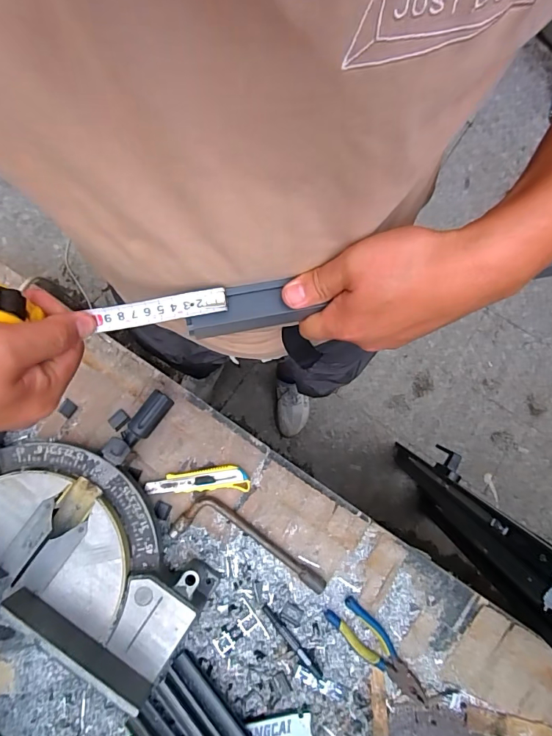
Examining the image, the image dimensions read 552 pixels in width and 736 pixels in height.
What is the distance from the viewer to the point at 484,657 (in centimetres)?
66.6

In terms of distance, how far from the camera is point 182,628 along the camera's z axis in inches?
23.04

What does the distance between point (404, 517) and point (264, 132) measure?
1.339 m

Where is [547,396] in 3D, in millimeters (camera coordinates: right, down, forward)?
(940, 98, 1447)

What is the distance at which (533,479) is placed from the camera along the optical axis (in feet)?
4.569

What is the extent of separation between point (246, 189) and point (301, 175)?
0.034 m

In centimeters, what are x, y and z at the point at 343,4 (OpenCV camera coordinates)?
(2.6, -14.1, 16.2)

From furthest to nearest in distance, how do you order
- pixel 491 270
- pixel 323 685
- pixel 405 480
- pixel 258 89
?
pixel 405 480 > pixel 323 685 > pixel 491 270 > pixel 258 89

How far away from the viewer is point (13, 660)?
1.849 ft

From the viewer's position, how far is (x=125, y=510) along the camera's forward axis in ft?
2.074

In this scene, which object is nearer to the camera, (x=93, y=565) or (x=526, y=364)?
(x=93, y=565)

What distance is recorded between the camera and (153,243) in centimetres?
29.3

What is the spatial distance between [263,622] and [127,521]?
0.878 feet

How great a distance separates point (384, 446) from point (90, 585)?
1034 mm

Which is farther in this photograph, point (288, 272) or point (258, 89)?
point (288, 272)

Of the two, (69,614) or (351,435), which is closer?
(69,614)

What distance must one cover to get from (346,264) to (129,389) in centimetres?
53.5

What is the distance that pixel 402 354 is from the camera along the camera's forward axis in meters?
1.463

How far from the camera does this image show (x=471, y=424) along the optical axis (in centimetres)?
142.4

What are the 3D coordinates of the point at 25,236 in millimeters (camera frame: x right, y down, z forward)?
(-920, -481, 1535)

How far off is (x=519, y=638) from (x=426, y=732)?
0.206 metres

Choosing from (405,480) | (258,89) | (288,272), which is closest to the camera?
(258,89)

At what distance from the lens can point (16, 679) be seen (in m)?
0.565
